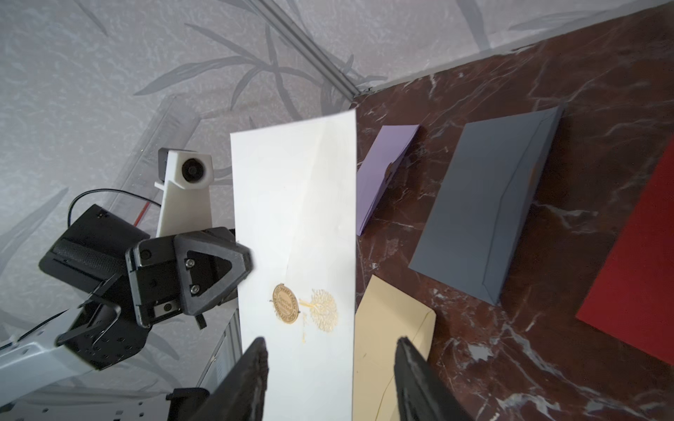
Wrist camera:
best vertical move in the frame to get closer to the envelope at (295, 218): up
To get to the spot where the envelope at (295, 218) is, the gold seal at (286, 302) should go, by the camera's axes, 0 inches right, 2 inches up and 0 inches back.
